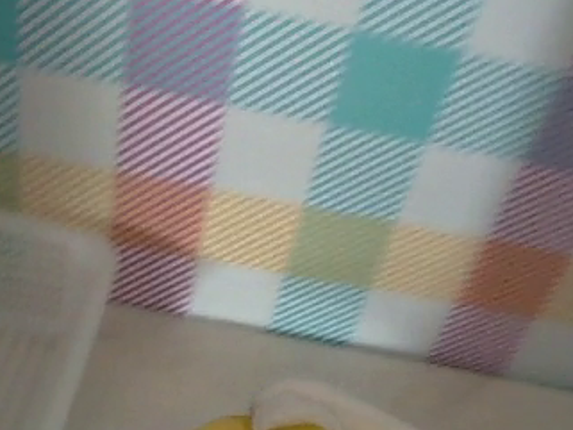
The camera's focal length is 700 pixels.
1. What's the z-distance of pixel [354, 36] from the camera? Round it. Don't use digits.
Fifty-five centimetres
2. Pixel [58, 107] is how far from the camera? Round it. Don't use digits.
Fifty-nine centimetres
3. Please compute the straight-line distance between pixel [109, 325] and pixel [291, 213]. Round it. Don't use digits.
Twenty-two centimetres
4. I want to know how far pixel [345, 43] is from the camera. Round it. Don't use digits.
Fifty-five centimetres
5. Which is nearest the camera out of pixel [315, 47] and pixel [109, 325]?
Pixel [315, 47]
